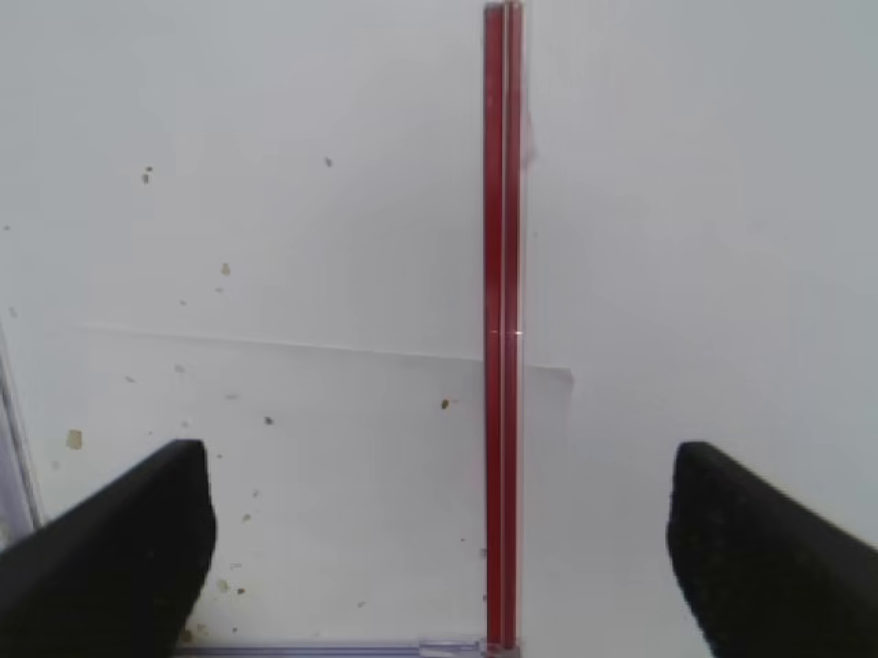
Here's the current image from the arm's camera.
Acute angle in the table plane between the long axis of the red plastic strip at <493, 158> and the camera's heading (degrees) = 5 degrees
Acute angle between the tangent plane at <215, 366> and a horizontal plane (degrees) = 0 degrees
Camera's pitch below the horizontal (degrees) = 71 degrees
